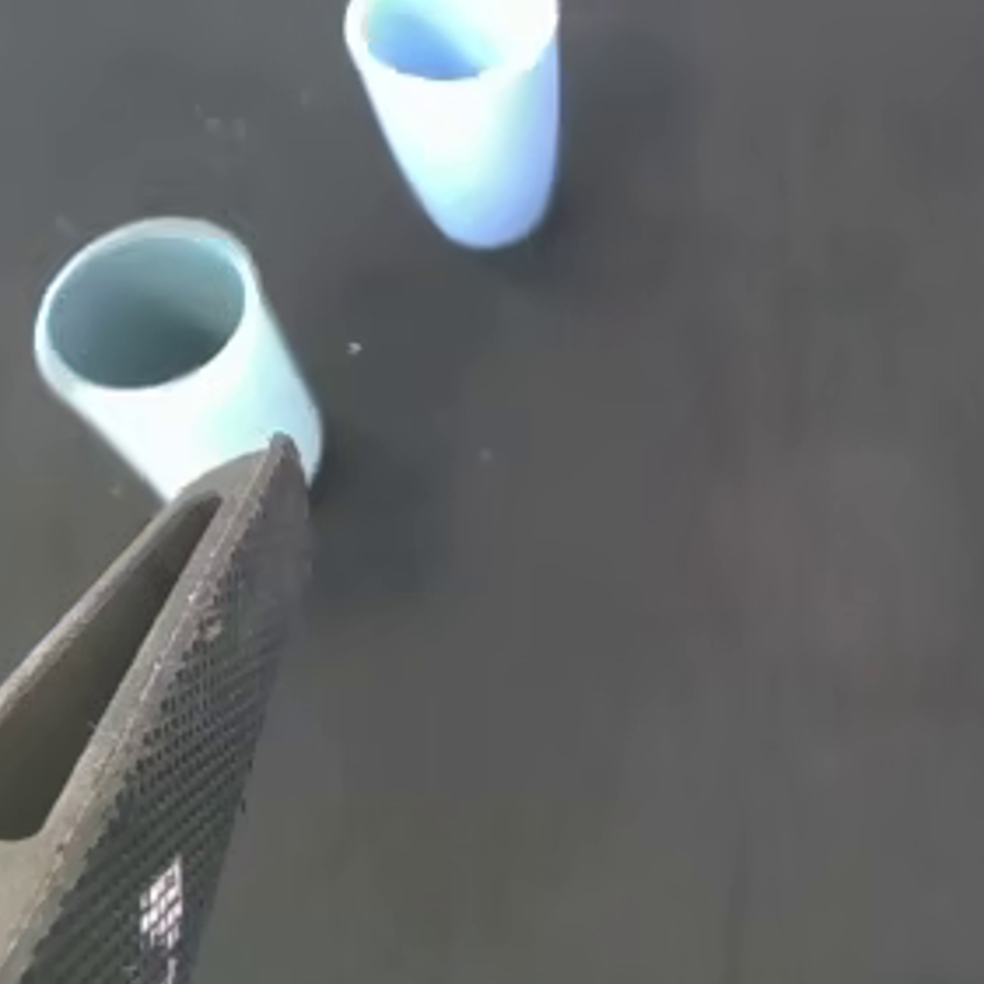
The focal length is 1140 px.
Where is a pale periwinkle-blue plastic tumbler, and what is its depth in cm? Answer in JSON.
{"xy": [456, 8], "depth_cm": 44.6}
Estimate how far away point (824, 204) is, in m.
0.50
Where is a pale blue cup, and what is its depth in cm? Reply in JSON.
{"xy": [215, 369], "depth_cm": 35.0}
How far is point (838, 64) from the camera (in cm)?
54.2
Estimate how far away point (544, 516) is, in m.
0.44
